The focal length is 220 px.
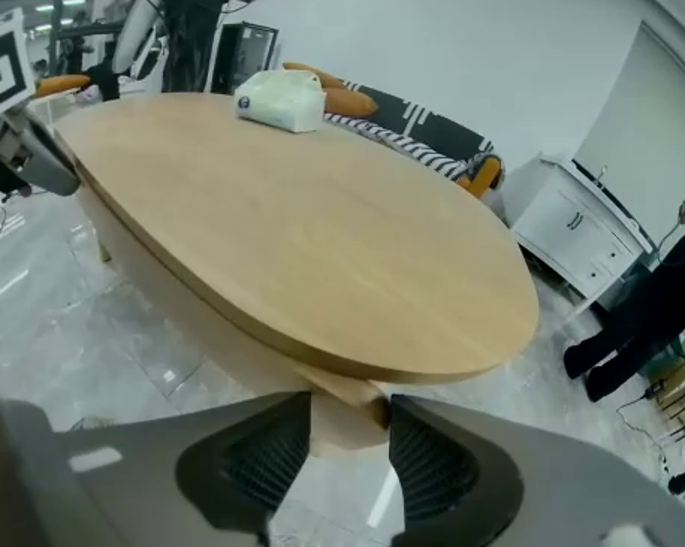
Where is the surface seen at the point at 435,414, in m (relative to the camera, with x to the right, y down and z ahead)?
(0.036, 0.055, 0.075)

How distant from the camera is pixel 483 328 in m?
0.121

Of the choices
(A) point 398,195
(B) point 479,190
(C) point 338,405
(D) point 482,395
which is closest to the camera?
(C) point 338,405

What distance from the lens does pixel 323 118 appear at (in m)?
1.458

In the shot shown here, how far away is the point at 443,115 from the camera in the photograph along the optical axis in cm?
162.3

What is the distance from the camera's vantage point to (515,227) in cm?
137.2

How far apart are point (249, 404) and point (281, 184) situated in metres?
0.162

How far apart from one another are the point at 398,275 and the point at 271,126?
356mm

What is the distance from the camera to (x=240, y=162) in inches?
7.64

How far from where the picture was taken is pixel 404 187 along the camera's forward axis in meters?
0.272

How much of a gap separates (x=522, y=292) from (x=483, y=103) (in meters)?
2.117

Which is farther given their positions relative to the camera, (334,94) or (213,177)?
(334,94)

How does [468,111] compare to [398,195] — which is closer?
[398,195]

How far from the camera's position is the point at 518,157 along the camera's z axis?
1487 mm

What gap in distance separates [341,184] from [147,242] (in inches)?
6.65

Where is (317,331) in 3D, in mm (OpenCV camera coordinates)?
(-10, 24, 91)

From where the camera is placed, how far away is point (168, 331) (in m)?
0.473

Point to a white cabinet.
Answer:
(570, 226)
